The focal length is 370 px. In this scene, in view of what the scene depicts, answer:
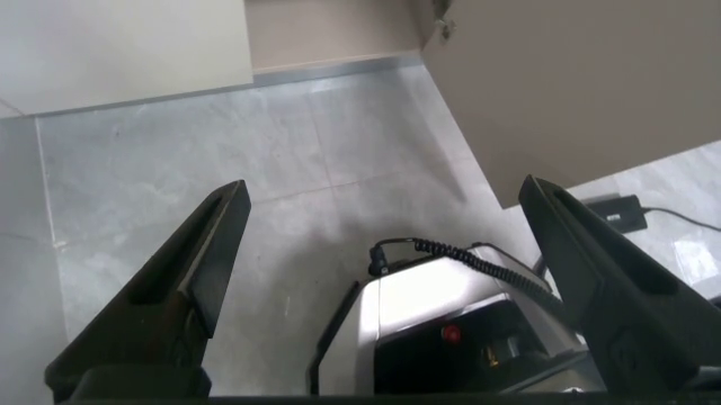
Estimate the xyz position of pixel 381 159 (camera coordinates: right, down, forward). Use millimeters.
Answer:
(54, -116, 842)

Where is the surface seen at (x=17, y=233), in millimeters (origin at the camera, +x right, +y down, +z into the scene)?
(-558, 39, 591)

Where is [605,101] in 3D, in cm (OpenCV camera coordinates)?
(31.5, -13.7, 45.5)

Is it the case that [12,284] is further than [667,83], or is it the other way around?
[12,284]

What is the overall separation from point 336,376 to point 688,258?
101.4 cm

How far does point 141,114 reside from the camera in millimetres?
760

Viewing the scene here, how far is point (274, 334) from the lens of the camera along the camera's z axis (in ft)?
2.389

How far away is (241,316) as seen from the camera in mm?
721

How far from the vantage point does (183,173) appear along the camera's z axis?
0.754 meters

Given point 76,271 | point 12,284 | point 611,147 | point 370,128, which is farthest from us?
point 370,128

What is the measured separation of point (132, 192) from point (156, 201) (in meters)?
0.048

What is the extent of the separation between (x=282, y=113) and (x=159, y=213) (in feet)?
1.095

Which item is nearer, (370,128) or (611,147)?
(611,147)

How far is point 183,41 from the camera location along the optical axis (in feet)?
1.665

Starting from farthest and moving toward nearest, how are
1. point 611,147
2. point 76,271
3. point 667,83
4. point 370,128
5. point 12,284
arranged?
point 370,128 > point 76,271 > point 12,284 > point 611,147 > point 667,83

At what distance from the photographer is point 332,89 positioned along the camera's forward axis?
0.850 metres

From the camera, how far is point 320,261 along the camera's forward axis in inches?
30.35

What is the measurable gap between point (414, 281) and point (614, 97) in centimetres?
36.9

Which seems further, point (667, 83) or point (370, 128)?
point (370, 128)

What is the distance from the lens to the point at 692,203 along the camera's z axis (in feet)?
3.266

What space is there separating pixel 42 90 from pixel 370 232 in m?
0.606

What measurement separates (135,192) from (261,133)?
28.1cm

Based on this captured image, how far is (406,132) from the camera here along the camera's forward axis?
2.840 ft
